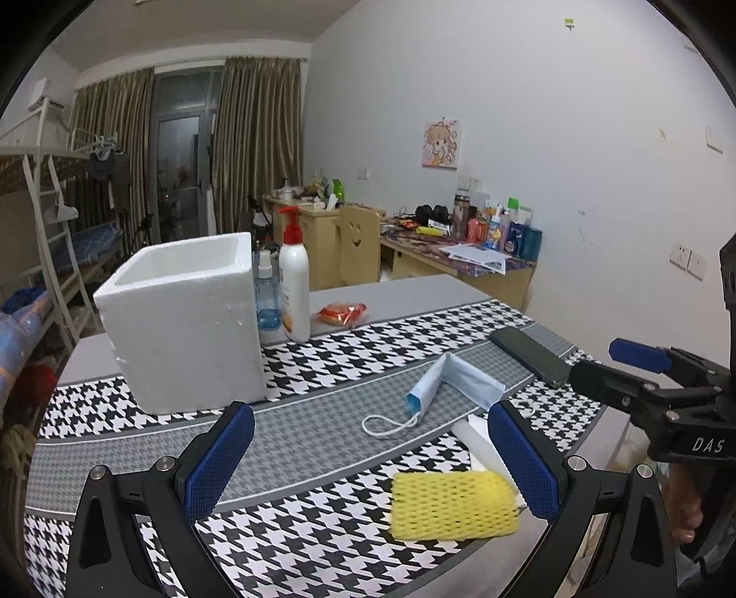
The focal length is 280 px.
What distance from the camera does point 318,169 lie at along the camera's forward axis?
9.586ft

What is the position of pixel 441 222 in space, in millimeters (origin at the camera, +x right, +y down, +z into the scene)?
(375, -513, 1393)

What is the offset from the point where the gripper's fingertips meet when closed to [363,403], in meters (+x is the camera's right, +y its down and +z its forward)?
(-0.008, 0.063, 0.192)

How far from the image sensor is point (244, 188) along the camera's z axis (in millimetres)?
3105

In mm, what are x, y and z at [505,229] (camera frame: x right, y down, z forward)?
(618, -415, 1142)

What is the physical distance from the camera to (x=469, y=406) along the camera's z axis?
0.33m

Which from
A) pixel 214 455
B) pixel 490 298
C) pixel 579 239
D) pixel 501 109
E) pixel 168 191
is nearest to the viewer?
pixel 214 455

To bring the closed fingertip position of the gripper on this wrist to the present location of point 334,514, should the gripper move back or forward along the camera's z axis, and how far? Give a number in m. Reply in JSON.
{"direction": "forward", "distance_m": 0.067}

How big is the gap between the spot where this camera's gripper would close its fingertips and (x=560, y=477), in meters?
0.09

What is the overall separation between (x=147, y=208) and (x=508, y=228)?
389.4 cm

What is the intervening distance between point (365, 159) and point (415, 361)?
2208 mm

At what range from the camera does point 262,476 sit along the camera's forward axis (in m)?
0.22

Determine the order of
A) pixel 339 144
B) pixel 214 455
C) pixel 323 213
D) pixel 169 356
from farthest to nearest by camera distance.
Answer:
pixel 339 144, pixel 323 213, pixel 169 356, pixel 214 455

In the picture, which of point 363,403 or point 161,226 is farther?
point 161,226

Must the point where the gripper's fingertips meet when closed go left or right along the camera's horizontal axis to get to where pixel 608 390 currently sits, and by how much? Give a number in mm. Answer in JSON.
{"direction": "right", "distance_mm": 116}

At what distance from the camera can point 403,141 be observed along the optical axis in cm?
167.9

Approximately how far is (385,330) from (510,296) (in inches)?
33.80

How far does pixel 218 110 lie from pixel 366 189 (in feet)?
7.94

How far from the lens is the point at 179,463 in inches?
2.46

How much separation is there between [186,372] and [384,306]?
387mm

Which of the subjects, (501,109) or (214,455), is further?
(501,109)

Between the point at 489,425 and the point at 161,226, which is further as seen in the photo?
the point at 161,226

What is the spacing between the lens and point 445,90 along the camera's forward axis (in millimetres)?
1237

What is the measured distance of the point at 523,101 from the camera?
0.89 metres

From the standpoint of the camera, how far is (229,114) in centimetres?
251.6

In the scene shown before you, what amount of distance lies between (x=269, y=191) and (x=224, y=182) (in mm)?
632

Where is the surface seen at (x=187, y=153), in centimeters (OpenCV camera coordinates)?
(-235.2, -214.7, 262.2)
